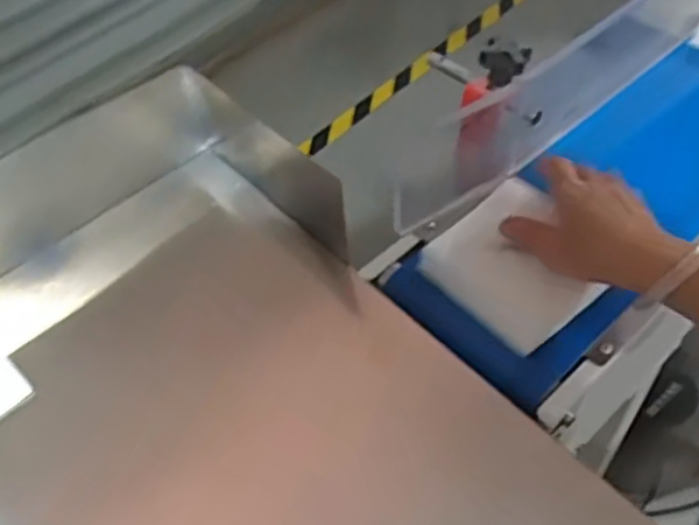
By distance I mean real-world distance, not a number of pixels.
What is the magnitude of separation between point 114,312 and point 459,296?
12.43 inches

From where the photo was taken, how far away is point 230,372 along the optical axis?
0.679m

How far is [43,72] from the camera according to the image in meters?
2.305

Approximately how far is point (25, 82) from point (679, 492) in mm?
2136

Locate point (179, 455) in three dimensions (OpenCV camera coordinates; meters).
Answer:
(-0.163, 0.185, 0.692)

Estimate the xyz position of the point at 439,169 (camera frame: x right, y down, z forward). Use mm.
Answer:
(251, -257, 2006)

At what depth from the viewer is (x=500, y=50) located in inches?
23.98

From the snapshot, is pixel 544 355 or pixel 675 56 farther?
pixel 675 56

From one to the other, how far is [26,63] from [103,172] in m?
1.868

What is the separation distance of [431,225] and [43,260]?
0.354 meters

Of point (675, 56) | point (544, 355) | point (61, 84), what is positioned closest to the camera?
point (544, 355)

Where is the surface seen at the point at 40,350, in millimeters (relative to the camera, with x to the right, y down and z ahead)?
(-283, 80, 659)

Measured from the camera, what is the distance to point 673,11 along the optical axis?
0.760 meters

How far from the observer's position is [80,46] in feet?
7.536

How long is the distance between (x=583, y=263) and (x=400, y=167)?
153.2 centimetres

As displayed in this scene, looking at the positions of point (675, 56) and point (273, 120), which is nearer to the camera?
point (675, 56)

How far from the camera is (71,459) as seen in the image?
675 mm

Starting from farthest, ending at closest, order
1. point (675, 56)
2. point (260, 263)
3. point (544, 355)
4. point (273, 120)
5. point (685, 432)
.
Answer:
point (273, 120), point (685, 432), point (675, 56), point (260, 263), point (544, 355)

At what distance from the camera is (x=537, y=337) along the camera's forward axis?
53.0 centimetres

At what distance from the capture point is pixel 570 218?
518 mm

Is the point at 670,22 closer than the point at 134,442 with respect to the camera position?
No

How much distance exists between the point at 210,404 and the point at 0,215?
0.820 feet

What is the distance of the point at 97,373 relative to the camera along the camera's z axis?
671 mm
